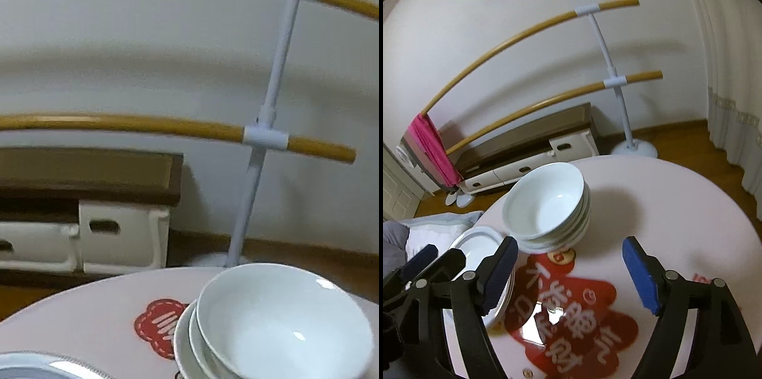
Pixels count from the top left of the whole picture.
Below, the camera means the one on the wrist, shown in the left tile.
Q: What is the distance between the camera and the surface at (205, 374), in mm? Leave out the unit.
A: 234
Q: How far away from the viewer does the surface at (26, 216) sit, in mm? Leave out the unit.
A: 1265
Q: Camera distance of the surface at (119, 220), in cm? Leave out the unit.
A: 125.3
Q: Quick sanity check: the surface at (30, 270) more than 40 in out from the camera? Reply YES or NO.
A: YES
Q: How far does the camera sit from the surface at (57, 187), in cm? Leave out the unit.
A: 120.8
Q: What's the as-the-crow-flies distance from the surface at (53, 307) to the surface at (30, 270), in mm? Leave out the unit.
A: 1055
